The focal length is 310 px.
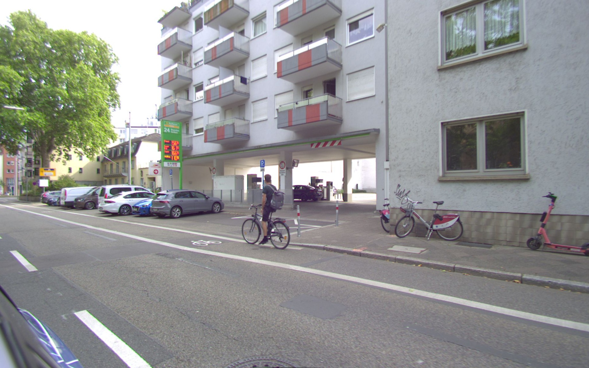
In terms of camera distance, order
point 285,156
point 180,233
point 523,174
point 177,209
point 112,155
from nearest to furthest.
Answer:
point 523,174 < point 180,233 < point 177,209 < point 285,156 < point 112,155

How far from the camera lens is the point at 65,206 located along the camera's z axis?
26.4 metres

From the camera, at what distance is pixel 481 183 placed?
7480 millimetres

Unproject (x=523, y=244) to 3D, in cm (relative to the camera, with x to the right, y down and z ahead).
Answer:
(528, 135, 691)

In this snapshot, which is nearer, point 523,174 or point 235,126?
point 523,174

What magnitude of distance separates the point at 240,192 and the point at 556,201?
58.6 feet

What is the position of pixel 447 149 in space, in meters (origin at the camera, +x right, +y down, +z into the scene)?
(4.16, -0.87, 8.10)

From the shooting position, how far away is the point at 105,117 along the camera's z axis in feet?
177

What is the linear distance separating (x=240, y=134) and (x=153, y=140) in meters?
45.5

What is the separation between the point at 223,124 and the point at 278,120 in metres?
4.45

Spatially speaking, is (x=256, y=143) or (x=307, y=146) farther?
(x=256, y=143)

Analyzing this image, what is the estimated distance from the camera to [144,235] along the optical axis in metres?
10.2

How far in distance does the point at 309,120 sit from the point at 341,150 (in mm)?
5408

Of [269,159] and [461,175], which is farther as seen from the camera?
[269,159]

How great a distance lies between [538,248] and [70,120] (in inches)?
2213

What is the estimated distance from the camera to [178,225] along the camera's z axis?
13473mm

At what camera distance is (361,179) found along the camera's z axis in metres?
60.6

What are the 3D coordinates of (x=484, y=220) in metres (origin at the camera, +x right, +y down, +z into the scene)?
(4.71, 0.90, 7.43)

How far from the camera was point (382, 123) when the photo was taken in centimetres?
1462

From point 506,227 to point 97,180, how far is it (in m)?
77.2

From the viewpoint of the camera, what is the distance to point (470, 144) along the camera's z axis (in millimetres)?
12942

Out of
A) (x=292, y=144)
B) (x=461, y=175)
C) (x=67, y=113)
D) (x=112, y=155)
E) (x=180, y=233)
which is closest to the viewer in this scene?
(x=461, y=175)

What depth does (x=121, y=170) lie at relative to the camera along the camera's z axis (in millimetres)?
61258
